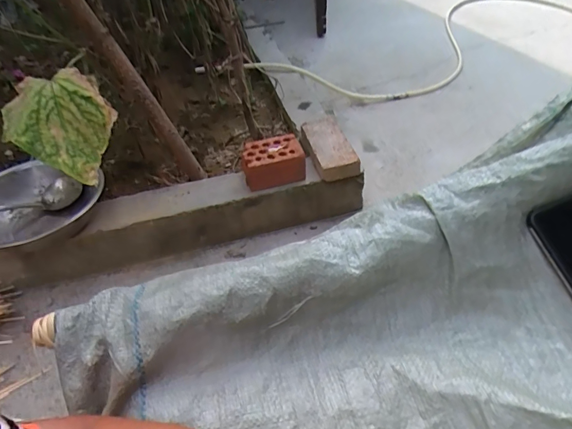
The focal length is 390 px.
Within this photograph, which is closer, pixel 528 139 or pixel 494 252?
pixel 494 252

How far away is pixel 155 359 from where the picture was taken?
34.0 centimetres

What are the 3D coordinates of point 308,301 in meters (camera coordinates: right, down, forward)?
(0.022, 0.084, 0.376)

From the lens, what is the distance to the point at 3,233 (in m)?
0.898

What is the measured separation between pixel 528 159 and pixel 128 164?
99.7 cm

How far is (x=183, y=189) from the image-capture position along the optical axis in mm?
1013

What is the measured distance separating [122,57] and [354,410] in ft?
2.544

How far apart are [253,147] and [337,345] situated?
68.9 cm

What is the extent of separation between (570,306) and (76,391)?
0.470 m

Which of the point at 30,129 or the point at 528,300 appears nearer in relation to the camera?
the point at 528,300

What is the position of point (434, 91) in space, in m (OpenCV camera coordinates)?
(0.608, -0.504, 1.592)

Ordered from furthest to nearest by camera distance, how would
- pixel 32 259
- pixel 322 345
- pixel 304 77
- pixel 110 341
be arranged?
pixel 304 77, pixel 32 259, pixel 322 345, pixel 110 341

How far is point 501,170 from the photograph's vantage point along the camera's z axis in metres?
0.409

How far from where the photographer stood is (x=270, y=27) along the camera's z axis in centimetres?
176.6

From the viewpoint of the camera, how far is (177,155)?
1.070 meters

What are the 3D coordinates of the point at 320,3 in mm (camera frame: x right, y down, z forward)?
(169, -1023, 1889)

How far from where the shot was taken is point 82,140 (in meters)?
0.705

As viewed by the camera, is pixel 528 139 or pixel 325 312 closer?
pixel 325 312

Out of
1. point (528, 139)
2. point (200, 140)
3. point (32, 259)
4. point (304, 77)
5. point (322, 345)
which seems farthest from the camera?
point (304, 77)

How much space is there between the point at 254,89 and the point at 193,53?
240 millimetres

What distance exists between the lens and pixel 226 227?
3.501 ft

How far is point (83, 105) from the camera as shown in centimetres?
68.6

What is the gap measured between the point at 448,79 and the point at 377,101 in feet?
1.208
